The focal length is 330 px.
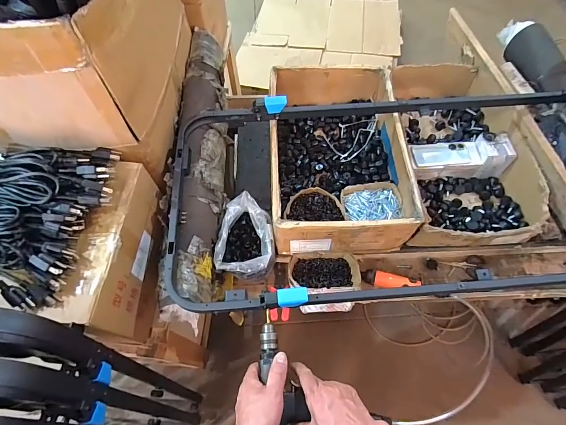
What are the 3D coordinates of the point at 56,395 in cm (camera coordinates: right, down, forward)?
(-34.8, 28.0, 51.7)

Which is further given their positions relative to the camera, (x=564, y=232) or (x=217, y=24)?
(x=217, y=24)

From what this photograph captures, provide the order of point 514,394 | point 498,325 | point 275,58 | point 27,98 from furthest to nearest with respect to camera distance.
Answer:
point 275,58 > point 498,325 > point 514,394 > point 27,98

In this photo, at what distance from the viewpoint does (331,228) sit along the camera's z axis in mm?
732

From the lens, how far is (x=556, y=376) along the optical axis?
1218 mm

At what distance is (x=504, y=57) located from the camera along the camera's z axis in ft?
3.64

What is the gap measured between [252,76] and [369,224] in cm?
166.9

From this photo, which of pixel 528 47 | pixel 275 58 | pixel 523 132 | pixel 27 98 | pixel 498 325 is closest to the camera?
pixel 27 98

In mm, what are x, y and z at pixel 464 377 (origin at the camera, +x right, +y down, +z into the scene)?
(633, 575, 1132)

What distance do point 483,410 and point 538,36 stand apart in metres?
1.32

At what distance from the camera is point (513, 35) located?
1092 millimetres

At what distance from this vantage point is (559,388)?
121.2 cm

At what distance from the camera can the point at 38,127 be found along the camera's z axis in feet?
2.17

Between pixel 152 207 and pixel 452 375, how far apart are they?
1153 millimetres

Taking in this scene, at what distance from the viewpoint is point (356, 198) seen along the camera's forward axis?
88.7 centimetres

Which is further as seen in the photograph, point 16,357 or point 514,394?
point 514,394

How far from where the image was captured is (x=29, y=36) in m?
0.50

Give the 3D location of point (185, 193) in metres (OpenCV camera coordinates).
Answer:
(-0.222, -0.044, 0.763)

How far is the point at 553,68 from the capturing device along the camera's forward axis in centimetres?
97.9

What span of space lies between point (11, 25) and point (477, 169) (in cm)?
107.6

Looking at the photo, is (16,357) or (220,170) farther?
(220,170)

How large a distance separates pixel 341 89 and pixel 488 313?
1174mm

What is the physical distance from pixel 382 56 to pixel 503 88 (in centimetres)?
136.9
